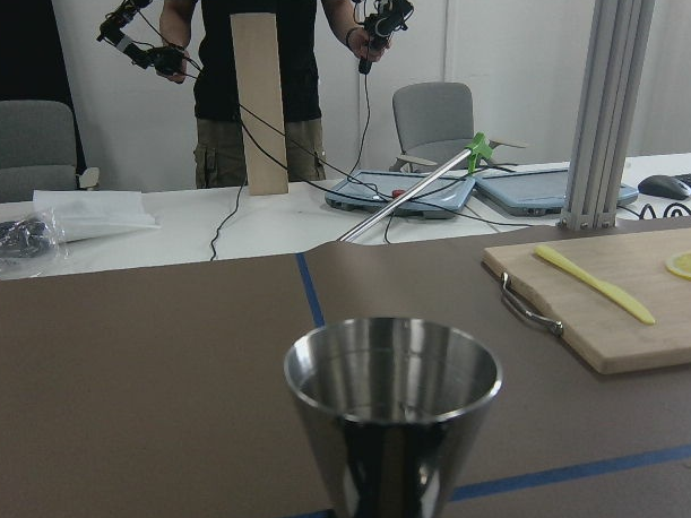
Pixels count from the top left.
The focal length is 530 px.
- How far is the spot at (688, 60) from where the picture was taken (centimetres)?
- Maybe 233.6cm.
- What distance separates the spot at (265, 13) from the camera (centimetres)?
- Somewhere near 109.2cm.
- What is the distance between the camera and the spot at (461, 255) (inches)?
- Looks like 25.7in.
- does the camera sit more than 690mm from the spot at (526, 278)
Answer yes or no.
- no
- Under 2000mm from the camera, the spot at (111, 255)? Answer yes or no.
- yes
